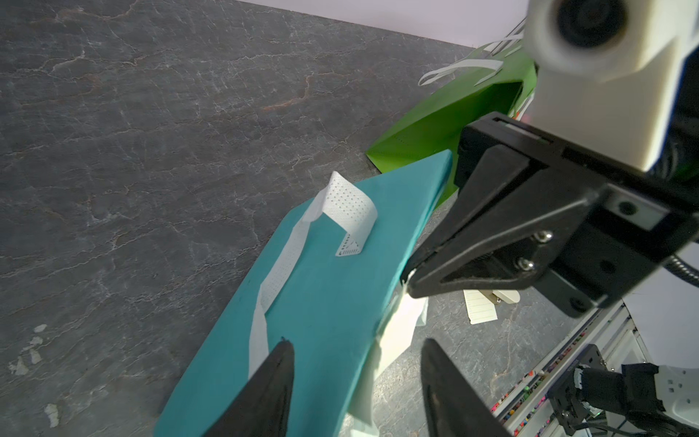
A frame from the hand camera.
The gripper is lined up with the white strap handle near 340,199 once it moves 0.7cm to the left and 3.3cm up.
Getting the TCP in line with the green bag near 426,132 takes 9.9cm to the right and 3.1cm up.
